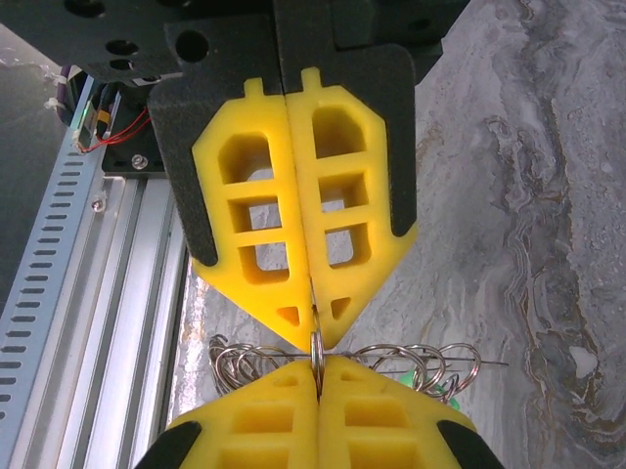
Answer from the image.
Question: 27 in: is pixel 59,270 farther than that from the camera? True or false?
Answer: False

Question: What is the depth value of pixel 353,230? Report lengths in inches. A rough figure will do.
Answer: 4 in

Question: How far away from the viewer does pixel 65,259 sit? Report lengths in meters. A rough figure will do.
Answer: 0.31 m

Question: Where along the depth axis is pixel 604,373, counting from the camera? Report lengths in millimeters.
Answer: 266 mm

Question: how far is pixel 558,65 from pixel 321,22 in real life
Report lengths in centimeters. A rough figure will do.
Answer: 43 cm

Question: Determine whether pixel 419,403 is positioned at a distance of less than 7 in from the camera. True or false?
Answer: True

